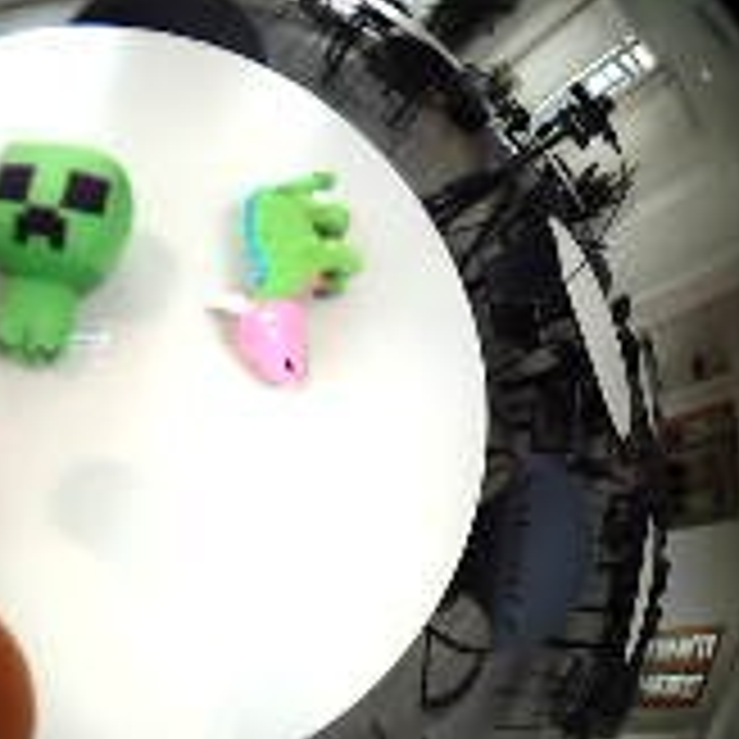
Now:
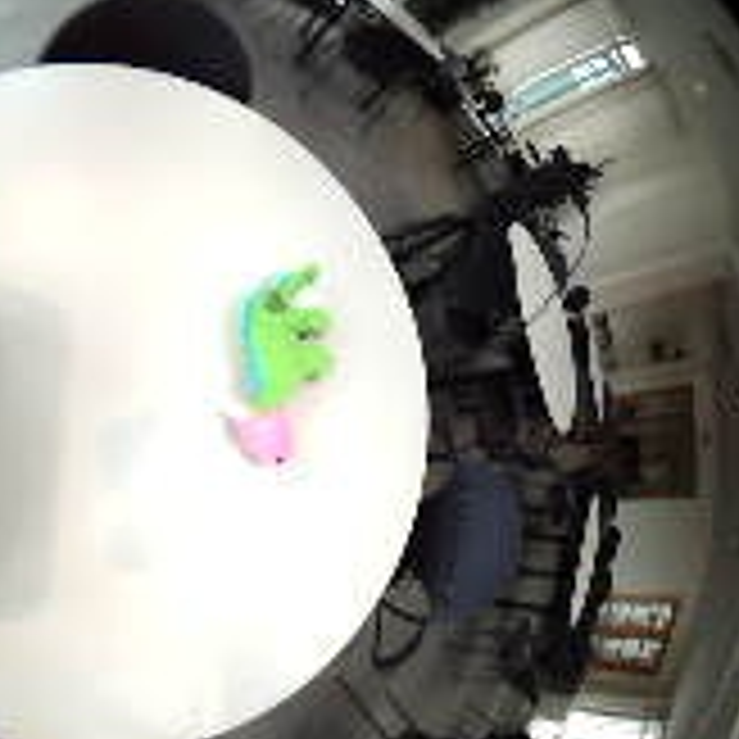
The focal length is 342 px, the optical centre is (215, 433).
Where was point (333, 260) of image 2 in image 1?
[352, 181]
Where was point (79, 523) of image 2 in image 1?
[17, 429]
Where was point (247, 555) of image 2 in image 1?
[256, 498]
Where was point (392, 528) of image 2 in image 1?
[459, 490]
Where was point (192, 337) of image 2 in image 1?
[186, 230]
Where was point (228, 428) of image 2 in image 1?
[226, 328]
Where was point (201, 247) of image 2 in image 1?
[200, 156]
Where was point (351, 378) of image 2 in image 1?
[383, 304]
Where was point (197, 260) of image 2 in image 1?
[195, 166]
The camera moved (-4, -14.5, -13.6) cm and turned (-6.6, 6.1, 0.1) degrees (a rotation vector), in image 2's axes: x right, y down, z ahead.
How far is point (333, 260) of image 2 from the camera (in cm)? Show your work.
Same point in image 1: (352, 181)
Lens distortion: too large to triangulate
Estimated depth ≈ 58.2 cm
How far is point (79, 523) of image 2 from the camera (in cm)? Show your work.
Same point in image 1: (17, 429)
Lens distortion: too large to triangulate
Estimated depth ≈ 39.5 cm
